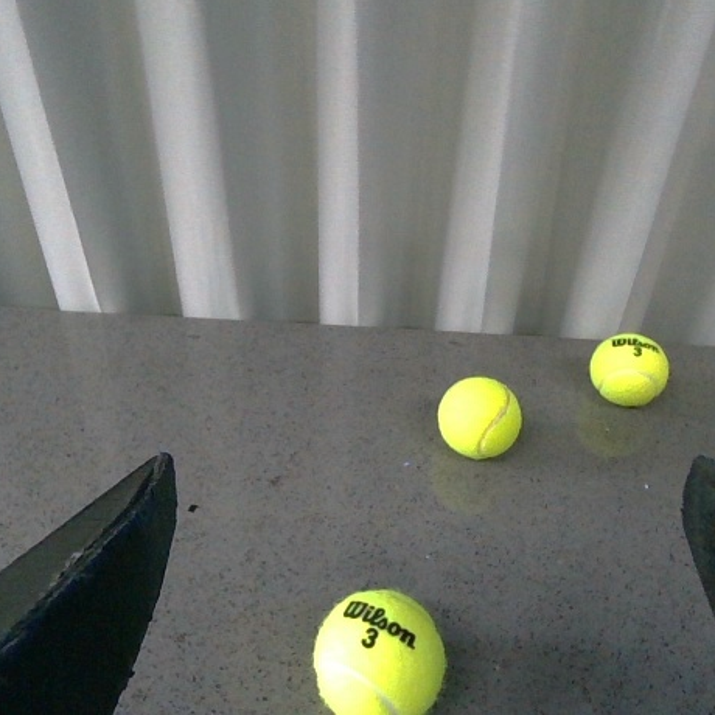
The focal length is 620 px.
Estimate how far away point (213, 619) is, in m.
0.373
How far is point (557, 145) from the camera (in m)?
0.582
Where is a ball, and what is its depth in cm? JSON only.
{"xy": [380, 661], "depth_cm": 29.6}
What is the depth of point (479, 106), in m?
0.561
